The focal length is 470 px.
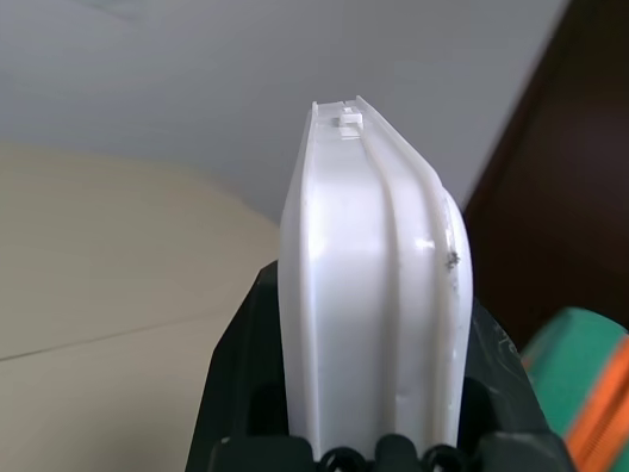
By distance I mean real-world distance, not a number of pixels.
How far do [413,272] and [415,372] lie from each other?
0.015 m

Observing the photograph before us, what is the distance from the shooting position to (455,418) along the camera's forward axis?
2.67 inches

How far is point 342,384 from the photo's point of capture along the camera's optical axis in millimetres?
68

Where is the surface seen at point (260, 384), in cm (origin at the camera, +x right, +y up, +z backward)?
(-0.8, -2.3, -7.3)

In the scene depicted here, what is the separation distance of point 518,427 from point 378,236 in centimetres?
3.3

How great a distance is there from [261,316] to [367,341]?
0.090ft

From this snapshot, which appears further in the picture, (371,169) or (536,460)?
(371,169)

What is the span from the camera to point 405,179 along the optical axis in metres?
0.075

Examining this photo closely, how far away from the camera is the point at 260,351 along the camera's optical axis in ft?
0.262

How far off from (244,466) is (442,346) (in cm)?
3.1

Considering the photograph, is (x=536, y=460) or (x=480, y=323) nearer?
(x=536, y=460)

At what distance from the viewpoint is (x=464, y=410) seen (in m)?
0.073

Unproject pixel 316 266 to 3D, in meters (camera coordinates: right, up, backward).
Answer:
(0.000, -0.004, -0.067)

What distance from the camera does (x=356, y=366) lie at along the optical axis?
67 millimetres

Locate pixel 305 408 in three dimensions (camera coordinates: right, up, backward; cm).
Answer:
(-0.1, -2.5, -6.8)

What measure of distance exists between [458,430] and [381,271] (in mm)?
30

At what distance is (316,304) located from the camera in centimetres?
6.7

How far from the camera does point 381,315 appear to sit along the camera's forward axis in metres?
0.066

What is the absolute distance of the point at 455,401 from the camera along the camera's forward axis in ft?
0.221

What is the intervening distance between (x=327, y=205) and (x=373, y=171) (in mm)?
14
